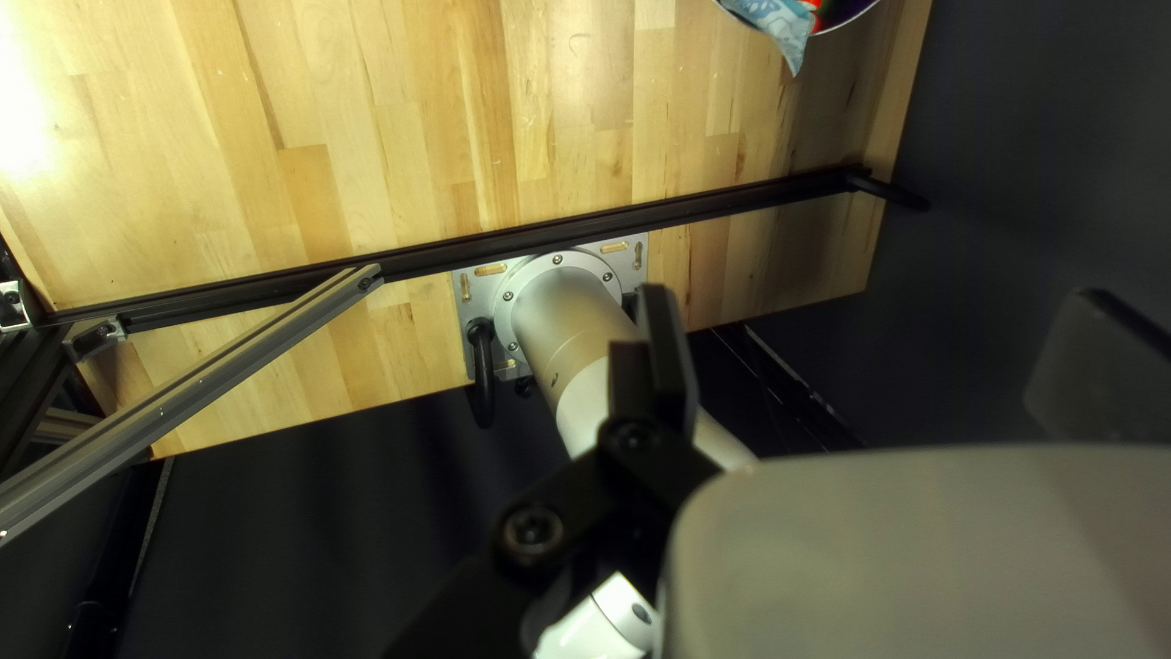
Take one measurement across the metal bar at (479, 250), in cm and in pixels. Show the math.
True size ≈ 64.6 cm
Opposite edges: (119, 317), (850, 182)
Size in pixels = √((850 − 119)² + (317 − 182)²) = 743 px
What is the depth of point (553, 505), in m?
0.096
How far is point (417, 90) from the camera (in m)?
0.482
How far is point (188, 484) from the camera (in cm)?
82.8
